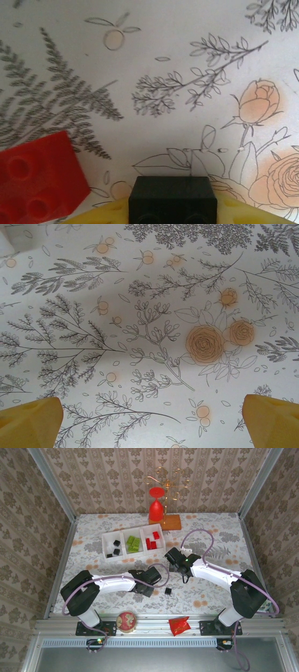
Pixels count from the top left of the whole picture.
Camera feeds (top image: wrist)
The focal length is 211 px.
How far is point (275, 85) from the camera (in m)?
0.086
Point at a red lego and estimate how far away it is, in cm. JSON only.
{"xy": [33, 180], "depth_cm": 7.7}
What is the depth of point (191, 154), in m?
0.093
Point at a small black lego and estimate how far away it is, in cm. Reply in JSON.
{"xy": [173, 207], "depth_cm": 7.5}
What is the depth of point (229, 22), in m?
0.082
